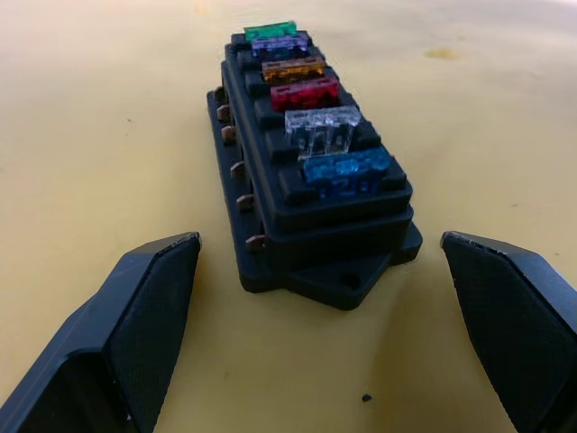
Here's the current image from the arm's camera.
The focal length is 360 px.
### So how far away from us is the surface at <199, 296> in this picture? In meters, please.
About 0.102 meters.

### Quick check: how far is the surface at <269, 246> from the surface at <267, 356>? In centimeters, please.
About 2.9 centimeters.

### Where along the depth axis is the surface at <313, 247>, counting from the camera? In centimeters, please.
About 9.1 centimeters.

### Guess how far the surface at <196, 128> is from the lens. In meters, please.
About 0.155 meters.

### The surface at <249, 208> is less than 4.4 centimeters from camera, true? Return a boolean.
False

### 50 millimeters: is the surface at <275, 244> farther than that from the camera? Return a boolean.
True

